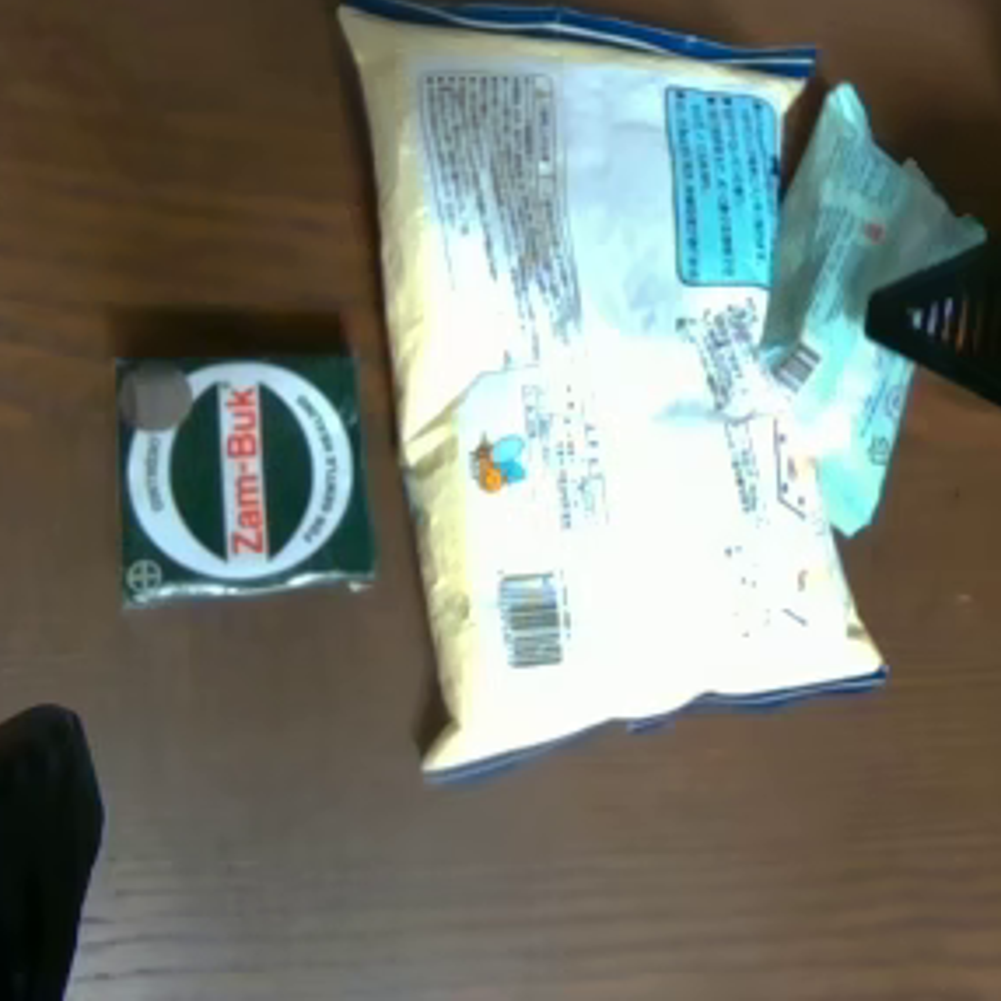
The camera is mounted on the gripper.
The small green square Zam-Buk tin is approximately 5.8 centimetres in width.
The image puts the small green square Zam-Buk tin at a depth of 29.4 centimetres.
